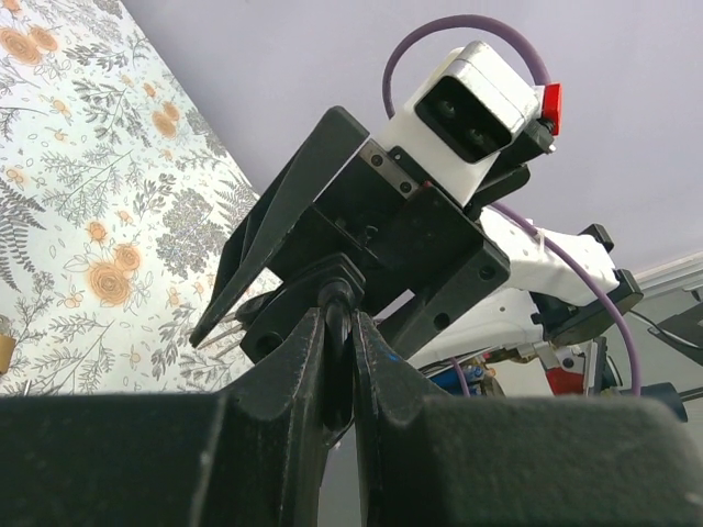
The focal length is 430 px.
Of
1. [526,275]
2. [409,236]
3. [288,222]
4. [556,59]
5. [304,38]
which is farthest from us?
[304,38]

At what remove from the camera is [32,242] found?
0.365 meters

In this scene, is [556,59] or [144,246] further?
[556,59]

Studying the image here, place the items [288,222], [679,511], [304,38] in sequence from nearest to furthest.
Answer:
[679,511], [288,222], [304,38]

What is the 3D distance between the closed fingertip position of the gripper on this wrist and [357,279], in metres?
0.029

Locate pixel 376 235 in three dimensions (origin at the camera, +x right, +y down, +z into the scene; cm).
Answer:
(1.7, -1.6, 22.2)

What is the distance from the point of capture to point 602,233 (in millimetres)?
463

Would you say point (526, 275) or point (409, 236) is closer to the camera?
point (409, 236)

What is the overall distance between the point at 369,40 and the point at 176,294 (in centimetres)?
47.1

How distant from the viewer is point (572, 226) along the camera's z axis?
2.426ft

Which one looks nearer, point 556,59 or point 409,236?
point 409,236

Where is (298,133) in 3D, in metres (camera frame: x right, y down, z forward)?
(-0.076, -0.229, 0.735)

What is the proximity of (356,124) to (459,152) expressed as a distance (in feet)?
0.177

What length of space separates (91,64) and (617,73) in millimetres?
706

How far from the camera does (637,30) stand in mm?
577

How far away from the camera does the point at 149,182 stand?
524 millimetres

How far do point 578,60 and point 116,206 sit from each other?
0.642 m

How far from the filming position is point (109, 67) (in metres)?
0.544

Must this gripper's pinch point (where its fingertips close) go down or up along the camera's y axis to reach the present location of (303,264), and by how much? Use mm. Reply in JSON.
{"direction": "up", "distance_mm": 20}

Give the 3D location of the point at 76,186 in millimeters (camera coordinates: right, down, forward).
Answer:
(-268, -82, 429)

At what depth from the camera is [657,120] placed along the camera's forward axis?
634 millimetres

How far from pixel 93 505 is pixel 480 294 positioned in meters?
0.201

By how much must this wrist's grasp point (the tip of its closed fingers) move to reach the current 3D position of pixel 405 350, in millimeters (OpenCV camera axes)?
(32, 22, 59)

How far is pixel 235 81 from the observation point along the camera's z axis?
2.297 feet

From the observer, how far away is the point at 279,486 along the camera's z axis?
0.197 ft

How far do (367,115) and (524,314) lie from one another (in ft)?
1.328

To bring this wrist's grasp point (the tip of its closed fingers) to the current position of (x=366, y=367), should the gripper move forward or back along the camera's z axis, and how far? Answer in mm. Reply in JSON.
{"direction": "back", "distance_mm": 56}
